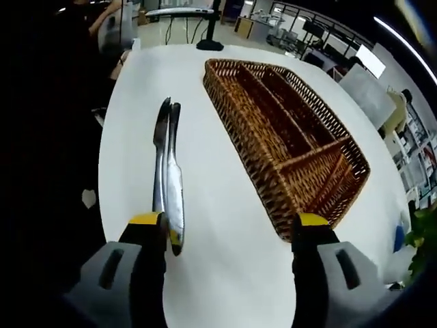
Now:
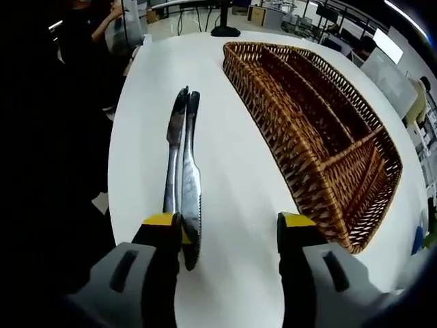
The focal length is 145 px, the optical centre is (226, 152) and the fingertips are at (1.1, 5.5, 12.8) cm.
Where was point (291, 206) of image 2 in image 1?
[257, 200]
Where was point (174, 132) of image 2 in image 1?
[159, 137]
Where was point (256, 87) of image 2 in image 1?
[228, 102]
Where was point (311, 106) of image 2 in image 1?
[277, 119]
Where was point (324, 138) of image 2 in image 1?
[288, 145]
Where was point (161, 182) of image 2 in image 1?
[148, 183]
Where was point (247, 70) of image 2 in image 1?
[222, 86]
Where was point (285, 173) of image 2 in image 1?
[250, 172]
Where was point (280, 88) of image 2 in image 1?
[253, 102]
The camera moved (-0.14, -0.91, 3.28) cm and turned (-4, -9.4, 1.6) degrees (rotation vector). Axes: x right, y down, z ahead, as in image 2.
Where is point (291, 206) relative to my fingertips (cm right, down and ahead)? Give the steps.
Same point in image 1: (257, 200)
Lens distortion: too large to triangulate
Depth by eye ≈ 13.4 cm
Right of the camera ≈ 6.9 cm
Down from the camera ≈ 5.6 cm
From the fingertips = (right, down, depth) − fingertips = (6.9, 5.6, 13.4) − (1.1, 5.5, 12.8) = (5.8, 0.1, 0.6) cm
Would the fingertips close on that exact spot? no
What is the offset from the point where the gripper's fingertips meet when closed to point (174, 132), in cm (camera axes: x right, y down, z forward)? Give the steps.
Same point in image 1: (159, 137)
Lens distortion: too large to triangulate
Depth by eye ≈ 16.8 cm
Right of the camera ≈ -6.3 cm
Down from the camera ≈ -2.4 cm
From the fingertips = (right, down, depth) − fingertips = (-6.3, -2.4, 16.8) − (1.1, 5.5, 12.8) = (-7.4, -7.9, 4.0) cm
Would the fingertips close on that exact spot? no
